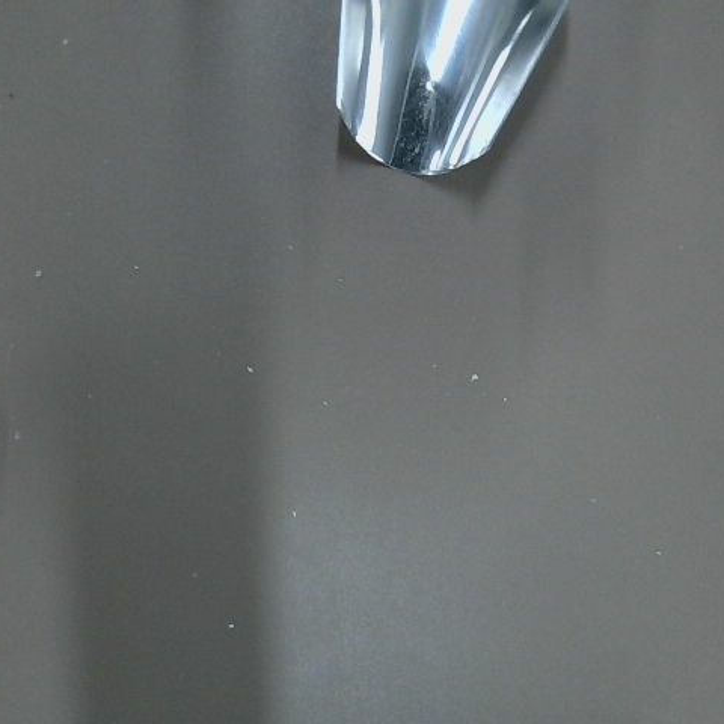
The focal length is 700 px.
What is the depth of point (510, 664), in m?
0.333
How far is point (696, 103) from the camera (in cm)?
32.3
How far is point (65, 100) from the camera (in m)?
0.311
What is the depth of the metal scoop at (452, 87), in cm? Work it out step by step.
True size ≈ 7.8 cm
Edge pixels: (338, 87), (522, 87)
Apparent size = 522 − 338 = 184 px
Distance = focal length × true size ÷ apparent size = 700 × 7.8 ÷ 184 = 29.7 cm
